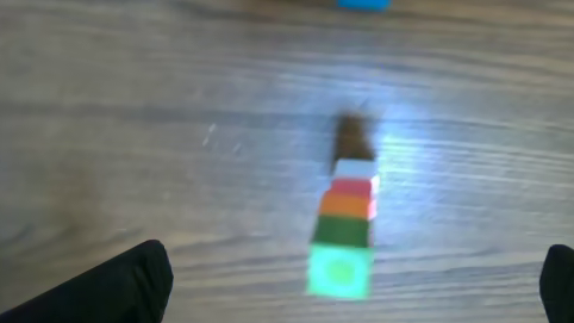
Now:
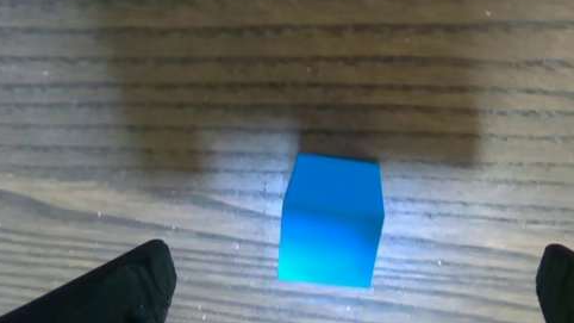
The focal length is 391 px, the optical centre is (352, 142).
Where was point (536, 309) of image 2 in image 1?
[494, 66]
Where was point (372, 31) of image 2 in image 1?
out of view
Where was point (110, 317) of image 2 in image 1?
on the gripper
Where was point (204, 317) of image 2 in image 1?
[289, 87]
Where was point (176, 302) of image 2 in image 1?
[273, 76]
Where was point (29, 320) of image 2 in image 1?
on the gripper
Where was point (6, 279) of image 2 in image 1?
[176, 66]
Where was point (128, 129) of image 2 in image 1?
out of view
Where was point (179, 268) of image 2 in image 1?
[275, 49]
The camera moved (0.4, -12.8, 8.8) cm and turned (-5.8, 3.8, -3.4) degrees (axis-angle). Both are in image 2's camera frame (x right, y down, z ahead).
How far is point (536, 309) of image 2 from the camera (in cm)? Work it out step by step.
Same point in image 1: (494, 66)
Lens distortion: small
Corrected for the turn = (494, 66) rotated by (5.8, -3.8, 3.4) degrees = (474, 34)
Shift in y = 34 - 309 = -275 px
Pixels from centre = 34 - 142 = -108 px
Depth = (focal length · move down - pixels from centre · move ahead) / shift = (391 · (-12.8) - (-108) · 8.8) / (-275) = (-5004.8 - (-950.4)) / (-275) = -4054.4 / (-275) = 14.7 cm
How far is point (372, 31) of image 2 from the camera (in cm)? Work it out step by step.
Same point in image 1: out of view, so can't triangulate
Depth ≈ 10.9 cm
